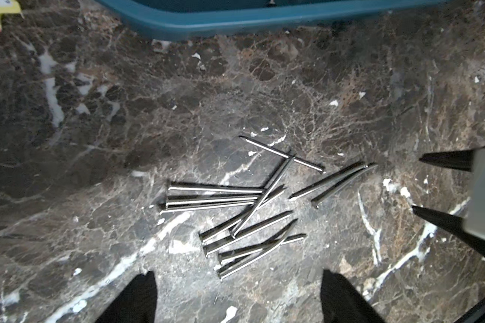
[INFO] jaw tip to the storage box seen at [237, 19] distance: 10.0 cm
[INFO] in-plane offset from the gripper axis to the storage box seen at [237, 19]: left 0.1 cm, up 8.3 cm
